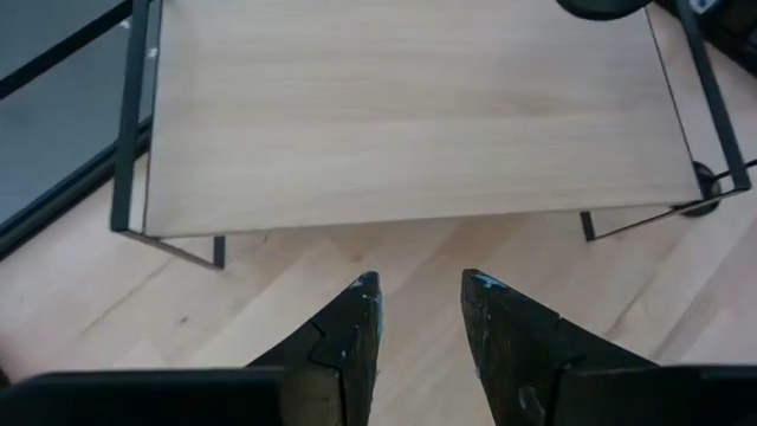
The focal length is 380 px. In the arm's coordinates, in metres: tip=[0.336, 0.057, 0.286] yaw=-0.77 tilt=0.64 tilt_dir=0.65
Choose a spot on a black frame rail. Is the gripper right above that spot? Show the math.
Black frame rail: pixel (737, 170)
Where the gripper would land: (373, 311)
Offset right in the image ≈ 0.241 m
Offset up in the image ≈ 0.089 m
Image right, in the arm's axes = (cos(yaw), sin(yaw)) = (cos(-0.77), sin(-0.77)) = (0.718, -0.696)
Image up, in the arm's axes = (-sin(yaw), cos(yaw)) = (0.696, 0.718)
Move = offset right × image right + offset up × image up = 0.241 × (0.718, -0.696) + 0.089 × (0.696, 0.718) = (0.235, -0.104) m
New position = tip + move = (0.336, 0.057) + (0.235, -0.104) = (0.571, -0.047) m
Length of the move = √(0.235² + (-0.104)²) = 0.257 m
Lined up (within 0.02 m)? 0.257 ≥ 0.02, so no
